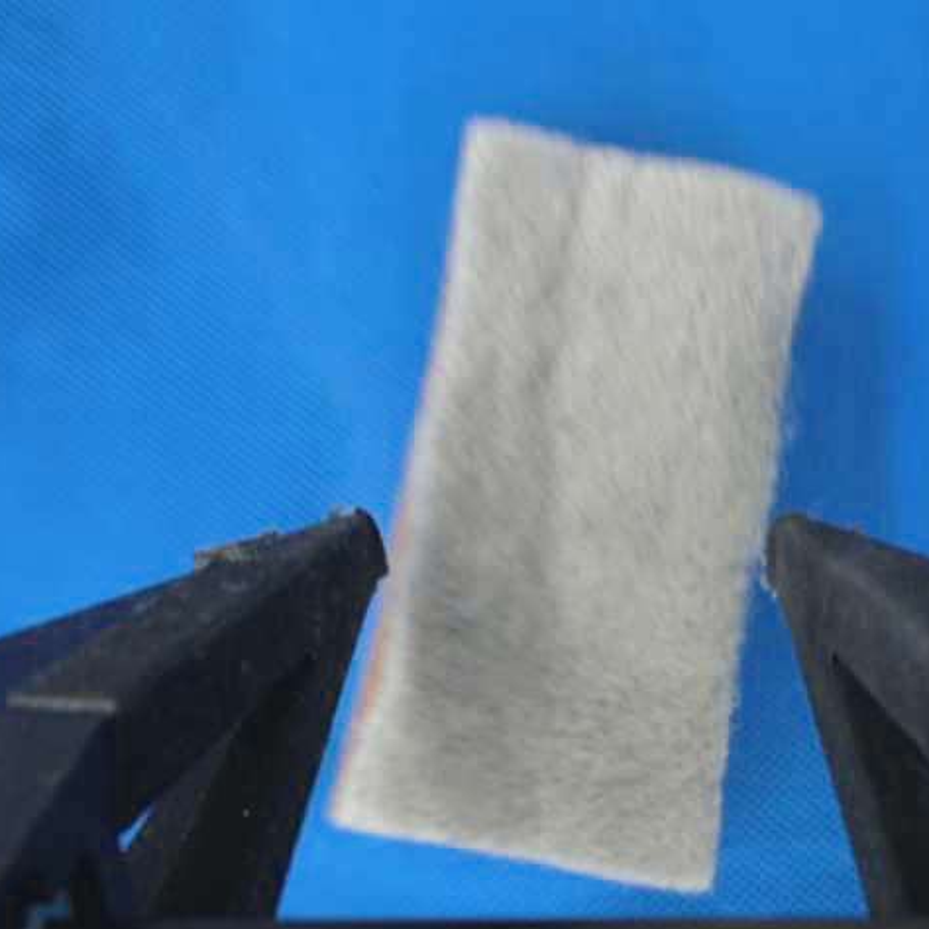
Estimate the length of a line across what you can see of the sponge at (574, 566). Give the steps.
True size ≈ 10.8 cm
Endpoints: (519, 857), (654, 157)
Apparent size = √((654 - 519)² + (857 - 157)²) = 713 px
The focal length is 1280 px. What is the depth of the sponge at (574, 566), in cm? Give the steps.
Depth = focal length · true size / apparent size = 1280 · 10.8 / 713 = 19.4 cm
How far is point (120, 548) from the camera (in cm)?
21.4
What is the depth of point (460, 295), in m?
0.19
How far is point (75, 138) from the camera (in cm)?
22.3
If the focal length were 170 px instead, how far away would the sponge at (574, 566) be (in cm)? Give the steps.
Depth = focal length · true size / apparent size = 170 · 10.8 / 713 = 2.6 cm
